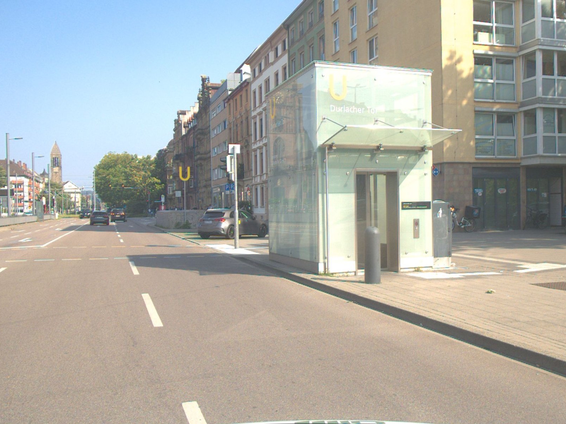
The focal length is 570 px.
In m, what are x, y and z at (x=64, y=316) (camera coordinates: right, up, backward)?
(-3.26, -1.49, -8.70)

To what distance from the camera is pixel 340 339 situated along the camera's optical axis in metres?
6.90

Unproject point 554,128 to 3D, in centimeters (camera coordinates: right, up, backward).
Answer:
(1342, 397, -2766)

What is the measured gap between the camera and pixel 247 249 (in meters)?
22.2

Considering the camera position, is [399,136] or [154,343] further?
[399,136]

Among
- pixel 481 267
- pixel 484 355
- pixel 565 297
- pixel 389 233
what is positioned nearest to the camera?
pixel 484 355

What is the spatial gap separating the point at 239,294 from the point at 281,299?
91 cm

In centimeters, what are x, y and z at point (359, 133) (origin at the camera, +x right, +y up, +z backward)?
(146, 144, -1089)

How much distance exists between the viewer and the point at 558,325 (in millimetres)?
6973

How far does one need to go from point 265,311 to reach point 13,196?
59.6 m

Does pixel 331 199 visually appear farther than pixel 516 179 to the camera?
No

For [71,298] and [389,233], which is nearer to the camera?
[71,298]

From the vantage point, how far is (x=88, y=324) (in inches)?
317

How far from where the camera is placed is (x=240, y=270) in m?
14.5

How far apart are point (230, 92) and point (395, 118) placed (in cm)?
6660

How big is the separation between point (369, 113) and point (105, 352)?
7.67 metres

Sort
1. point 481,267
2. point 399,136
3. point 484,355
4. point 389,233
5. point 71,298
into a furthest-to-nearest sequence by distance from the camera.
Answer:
point 481,267
point 389,233
point 399,136
point 71,298
point 484,355

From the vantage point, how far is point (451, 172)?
27534 millimetres

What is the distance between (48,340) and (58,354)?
760 mm

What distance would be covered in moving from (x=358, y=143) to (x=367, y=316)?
4397 millimetres

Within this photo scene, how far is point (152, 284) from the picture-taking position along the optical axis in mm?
11905

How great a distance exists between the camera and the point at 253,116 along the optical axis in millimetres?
63640

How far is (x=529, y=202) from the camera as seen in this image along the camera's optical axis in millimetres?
28215
